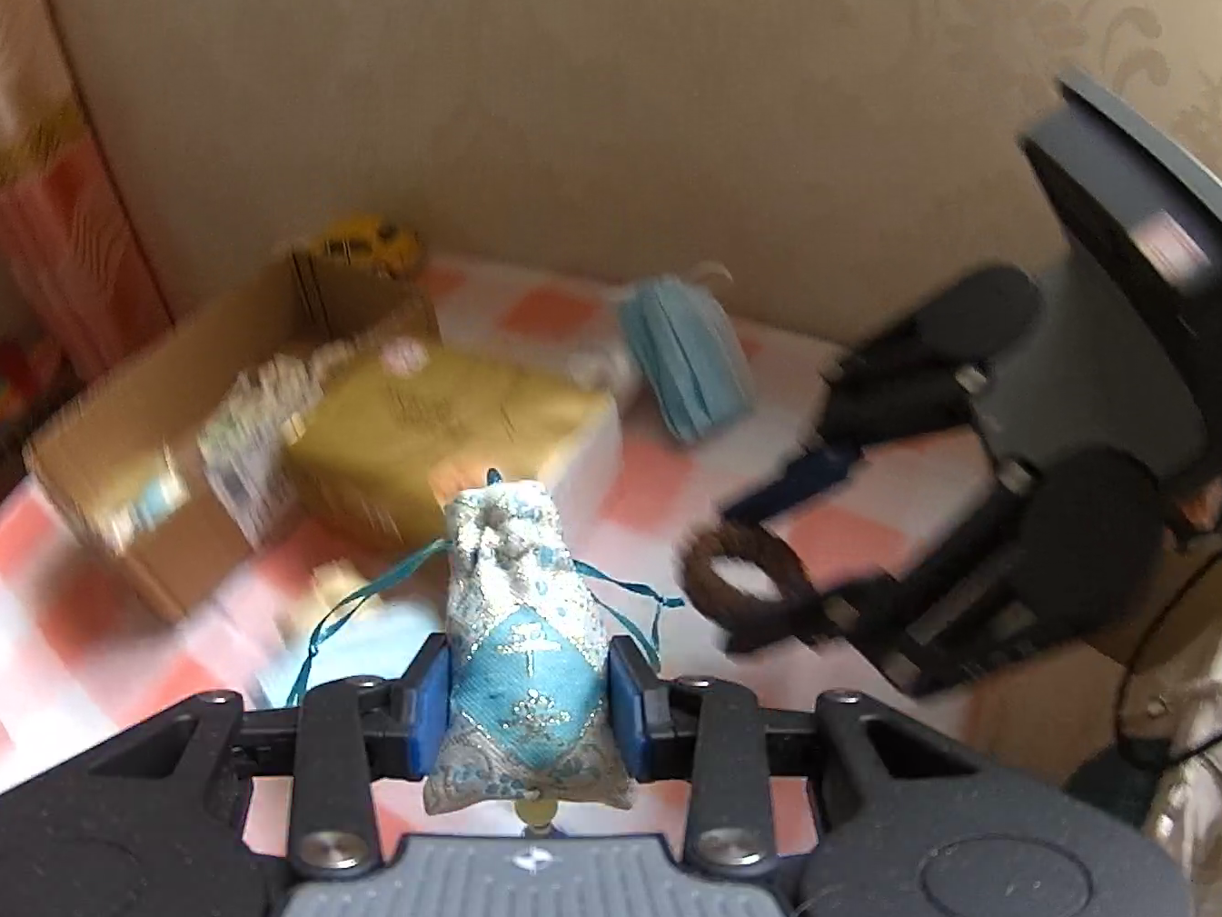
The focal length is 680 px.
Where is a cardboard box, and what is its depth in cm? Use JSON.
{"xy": [97, 451], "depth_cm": 35.2}
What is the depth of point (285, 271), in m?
0.424
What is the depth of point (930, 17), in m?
0.236
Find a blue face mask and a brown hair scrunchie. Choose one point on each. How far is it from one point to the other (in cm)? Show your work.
Blue face mask: at (678, 328), depth: about 33.2 cm
Brown hair scrunchie: at (723, 603), depth: about 21.5 cm
Offset across the image: about 12.0 cm
Depth offset = 33.2 - 21.5 = 11.7 cm
Straight-line distance = sqrt(offset across the image^2 + depth offset^2) = sqrt(12.0^2 + 11.7^2) = 16.8 cm
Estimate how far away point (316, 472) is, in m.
0.300
